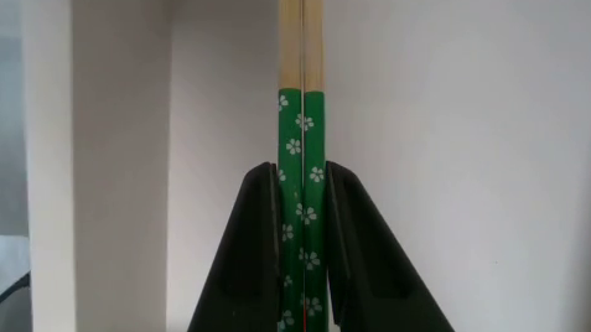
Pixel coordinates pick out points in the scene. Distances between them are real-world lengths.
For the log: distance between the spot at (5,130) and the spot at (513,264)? About 679 millimetres
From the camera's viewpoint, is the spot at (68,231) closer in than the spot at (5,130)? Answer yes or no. Yes
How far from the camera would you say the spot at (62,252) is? About 119 millimetres
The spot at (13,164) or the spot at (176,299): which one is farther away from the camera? The spot at (13,164)
